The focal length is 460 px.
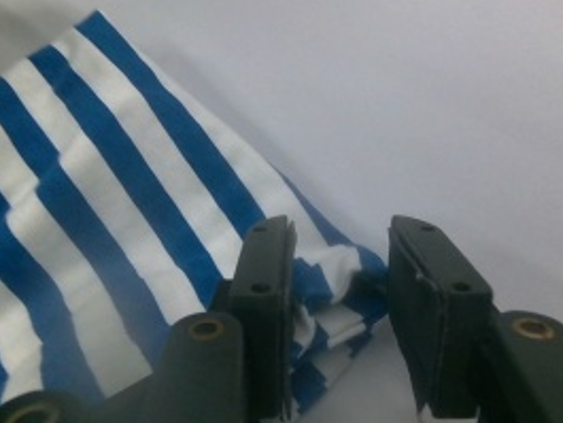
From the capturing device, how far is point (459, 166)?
0.136 m

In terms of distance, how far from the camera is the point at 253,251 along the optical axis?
0.283ft

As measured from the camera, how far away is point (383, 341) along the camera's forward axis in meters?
0.096

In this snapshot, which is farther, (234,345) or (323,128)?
(323,128)

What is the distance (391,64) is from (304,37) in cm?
3.7

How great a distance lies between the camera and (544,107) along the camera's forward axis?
14.2 centimetres

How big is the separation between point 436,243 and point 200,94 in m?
0.114

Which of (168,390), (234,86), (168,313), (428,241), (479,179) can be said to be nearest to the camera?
(168,390)

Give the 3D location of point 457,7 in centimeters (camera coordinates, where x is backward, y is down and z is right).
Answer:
(-17.1, -7.6, 6.6)

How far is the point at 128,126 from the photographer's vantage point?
14.1 centimetres

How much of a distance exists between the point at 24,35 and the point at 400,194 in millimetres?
183

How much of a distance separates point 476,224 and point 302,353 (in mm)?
65

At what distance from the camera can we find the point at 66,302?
0.388ft

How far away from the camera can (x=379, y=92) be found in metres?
0.156

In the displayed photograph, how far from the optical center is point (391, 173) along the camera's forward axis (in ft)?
0.456

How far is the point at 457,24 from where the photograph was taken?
16.6cm

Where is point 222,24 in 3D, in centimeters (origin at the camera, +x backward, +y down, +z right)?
(-19.0, -7.5, -2.4)

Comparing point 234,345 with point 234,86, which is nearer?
point 234,345

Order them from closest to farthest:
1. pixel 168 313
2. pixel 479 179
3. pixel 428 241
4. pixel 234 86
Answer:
1. pixel 428 241
2. pixel 168 313
3. pixel 479 179
4. pixel 234 86

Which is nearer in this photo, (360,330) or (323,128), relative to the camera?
(360,330)

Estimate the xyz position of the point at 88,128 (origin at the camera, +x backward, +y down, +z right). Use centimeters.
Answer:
(-14.3, -2.5, -5.9)

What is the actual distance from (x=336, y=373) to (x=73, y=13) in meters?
0.198

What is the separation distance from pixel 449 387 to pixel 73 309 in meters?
0.091
